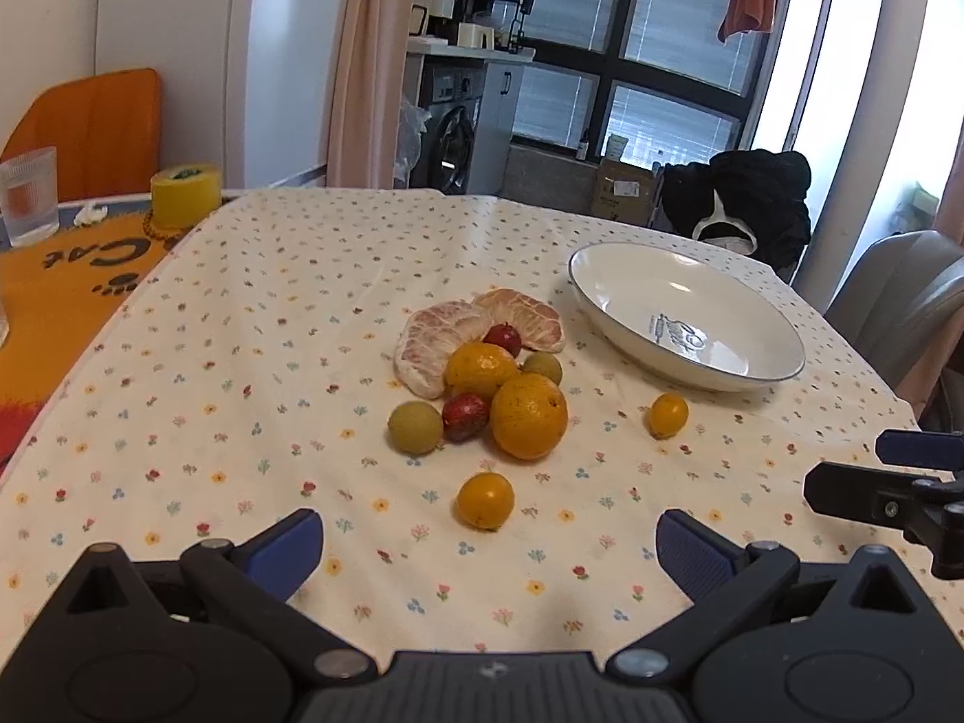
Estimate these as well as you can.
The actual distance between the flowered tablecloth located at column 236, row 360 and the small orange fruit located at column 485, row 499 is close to 6.8 in.
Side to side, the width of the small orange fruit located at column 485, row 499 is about 1.0 in.
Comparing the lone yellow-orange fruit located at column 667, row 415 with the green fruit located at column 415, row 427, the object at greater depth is the lone yellow-orange fruit.
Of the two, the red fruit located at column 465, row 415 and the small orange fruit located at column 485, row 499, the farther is the red fruit.
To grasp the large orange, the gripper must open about 1.6 in.
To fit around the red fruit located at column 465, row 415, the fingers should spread 1.0 in.
